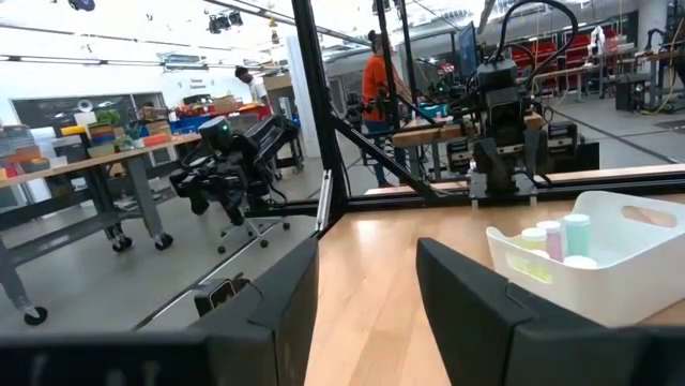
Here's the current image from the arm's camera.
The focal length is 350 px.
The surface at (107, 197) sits 316.5 cm from the camera.
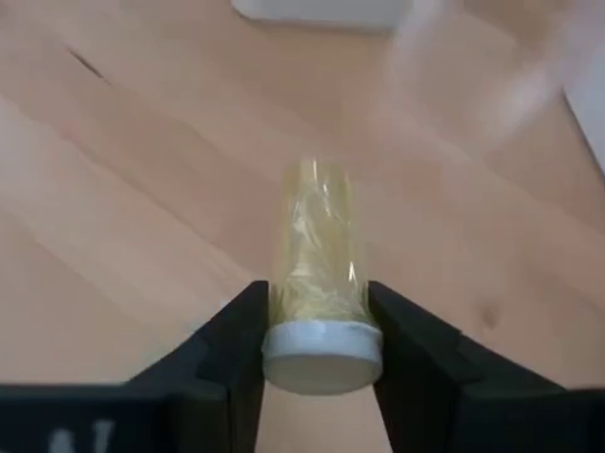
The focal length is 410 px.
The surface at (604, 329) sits 21.3 cm from the camera.
